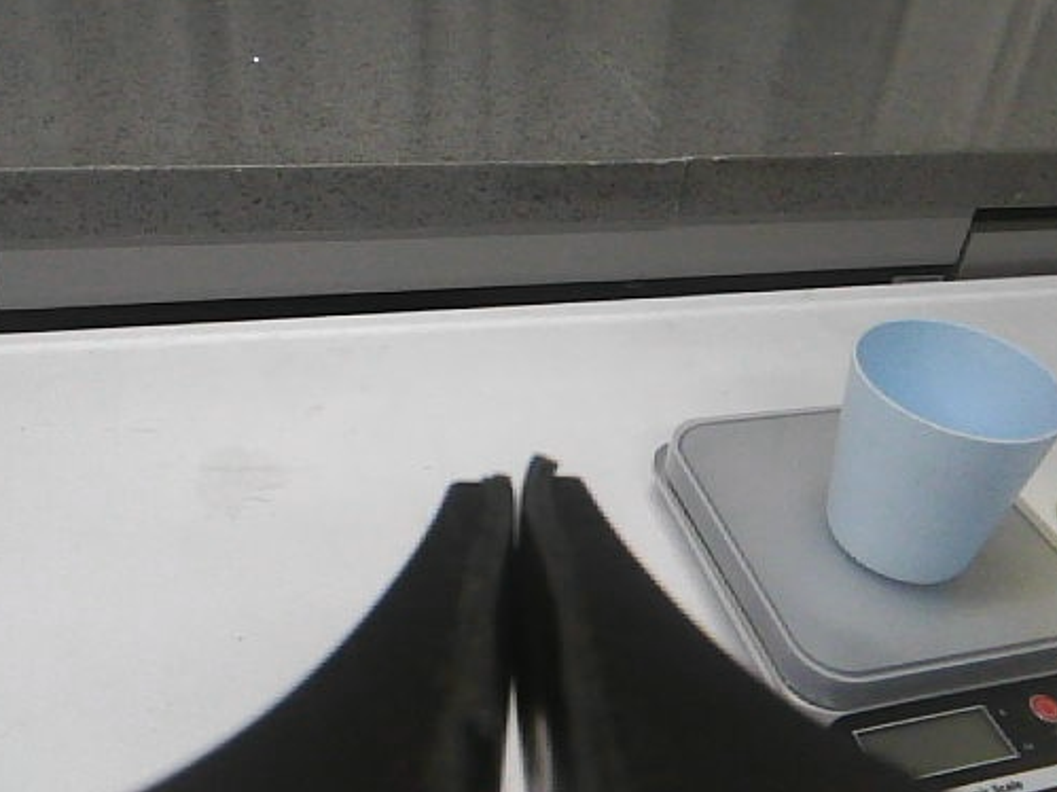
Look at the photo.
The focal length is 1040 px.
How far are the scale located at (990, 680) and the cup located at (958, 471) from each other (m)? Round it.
0.09m.
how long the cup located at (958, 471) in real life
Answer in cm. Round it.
10cm.
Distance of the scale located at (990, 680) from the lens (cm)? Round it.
39cm.
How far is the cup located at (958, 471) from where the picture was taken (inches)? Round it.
14in.
